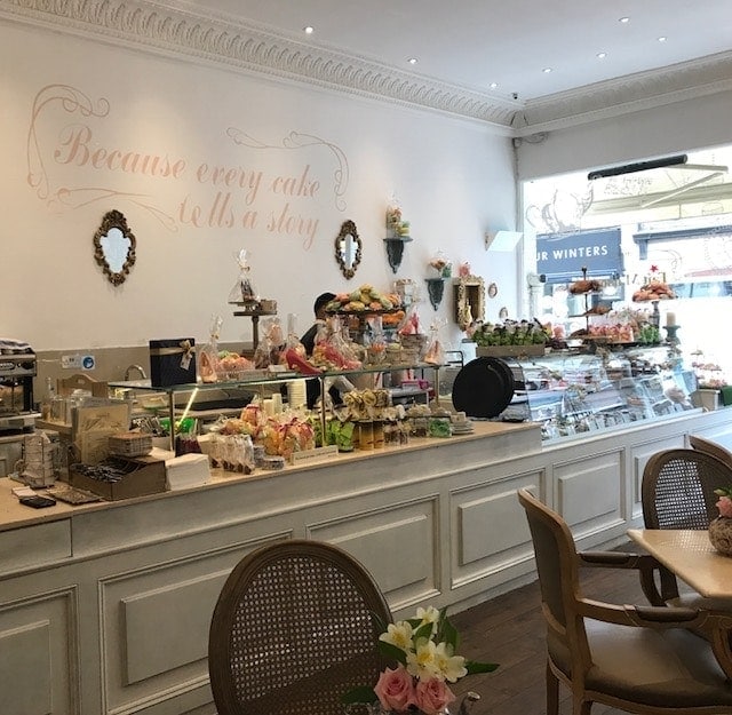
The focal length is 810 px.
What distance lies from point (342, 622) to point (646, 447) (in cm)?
432

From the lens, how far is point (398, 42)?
620cm

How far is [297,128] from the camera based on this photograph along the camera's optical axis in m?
6.39

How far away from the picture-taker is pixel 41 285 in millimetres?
4988

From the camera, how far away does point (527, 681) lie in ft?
11.6

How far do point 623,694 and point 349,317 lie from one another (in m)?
2.31

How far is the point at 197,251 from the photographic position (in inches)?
227

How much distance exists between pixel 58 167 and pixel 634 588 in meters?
4.26

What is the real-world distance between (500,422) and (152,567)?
7.98ft

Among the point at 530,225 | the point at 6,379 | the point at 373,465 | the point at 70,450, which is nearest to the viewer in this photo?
the point at 70,450

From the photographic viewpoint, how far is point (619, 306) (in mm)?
8023

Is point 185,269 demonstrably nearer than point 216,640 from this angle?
No

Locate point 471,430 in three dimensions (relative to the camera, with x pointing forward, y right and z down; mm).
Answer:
(4453, 581, 402)

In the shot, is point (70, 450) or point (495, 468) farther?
point (495, 468)

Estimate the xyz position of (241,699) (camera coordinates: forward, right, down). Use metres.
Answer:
(1.82, -0.28, 0.77)

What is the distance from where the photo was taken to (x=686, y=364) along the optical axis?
6.70 m

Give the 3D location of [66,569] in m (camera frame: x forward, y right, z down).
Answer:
(2.76, -1.02, 0.72)

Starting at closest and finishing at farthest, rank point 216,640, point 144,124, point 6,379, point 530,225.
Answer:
point 216,640 < point 6,379 < point 144,124 < point 530,225

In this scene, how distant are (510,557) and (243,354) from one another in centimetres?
193

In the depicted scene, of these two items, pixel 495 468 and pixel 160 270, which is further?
pixel 160 270

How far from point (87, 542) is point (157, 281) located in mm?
2993

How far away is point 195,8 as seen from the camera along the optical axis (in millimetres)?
5375

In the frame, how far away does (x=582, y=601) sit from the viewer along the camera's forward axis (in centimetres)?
249
